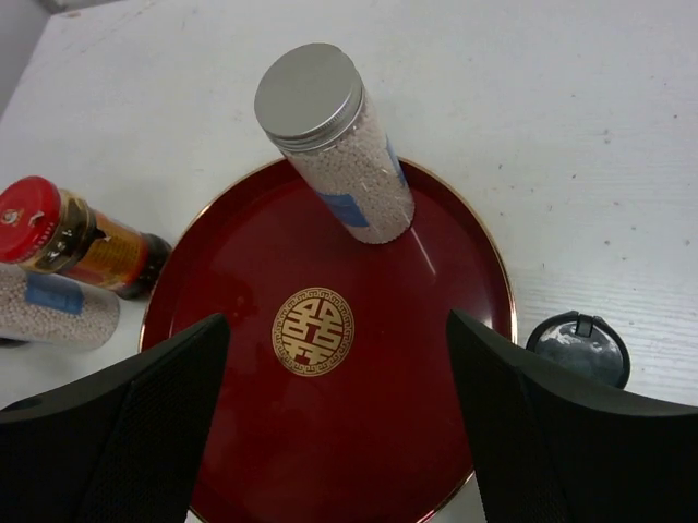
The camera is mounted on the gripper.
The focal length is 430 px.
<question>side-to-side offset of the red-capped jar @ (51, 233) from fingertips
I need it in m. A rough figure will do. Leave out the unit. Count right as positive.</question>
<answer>-0.20</answer>
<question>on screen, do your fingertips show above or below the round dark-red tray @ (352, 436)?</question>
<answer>above</answer>
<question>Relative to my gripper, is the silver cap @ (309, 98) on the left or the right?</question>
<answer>left</answer>
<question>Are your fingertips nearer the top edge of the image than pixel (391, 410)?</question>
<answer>yes</answer>
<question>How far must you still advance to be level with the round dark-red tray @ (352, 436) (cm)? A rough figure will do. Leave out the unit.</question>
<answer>2</answer>
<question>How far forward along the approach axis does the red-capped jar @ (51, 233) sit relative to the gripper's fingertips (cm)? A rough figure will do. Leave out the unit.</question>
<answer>13</answer>
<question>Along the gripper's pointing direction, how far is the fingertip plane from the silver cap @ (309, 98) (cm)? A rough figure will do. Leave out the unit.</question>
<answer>12</answer>
